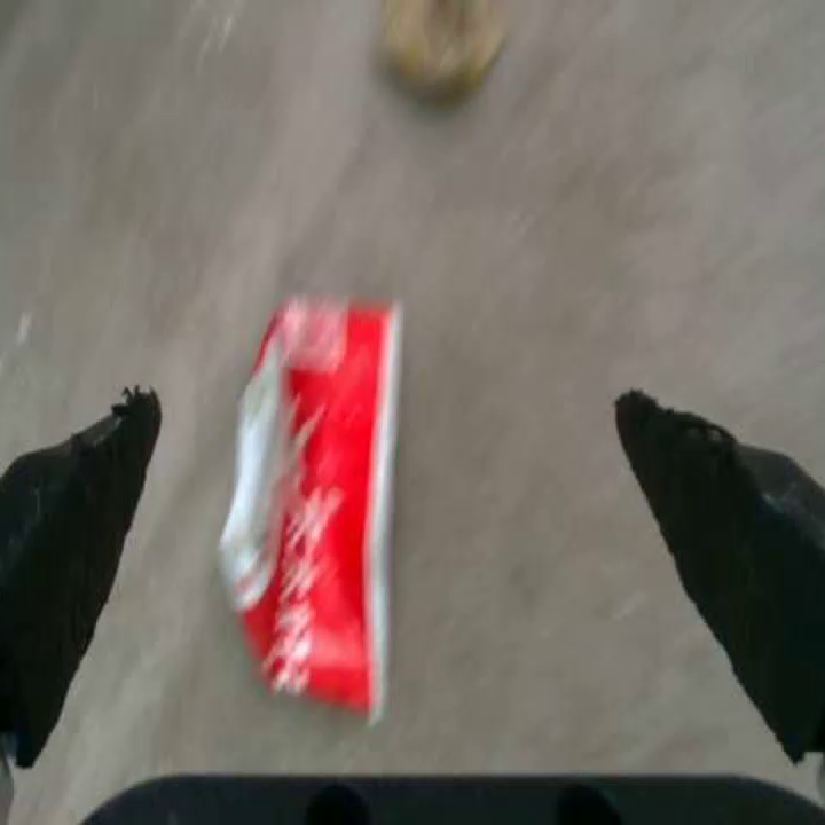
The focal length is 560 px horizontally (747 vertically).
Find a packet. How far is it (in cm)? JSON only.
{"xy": [315, 503], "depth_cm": 29.6}
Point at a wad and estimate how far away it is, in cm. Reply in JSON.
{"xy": [442, 40], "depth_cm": 35.3}
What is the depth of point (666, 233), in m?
0.33
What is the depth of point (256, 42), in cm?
40.6
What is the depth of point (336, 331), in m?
0.32
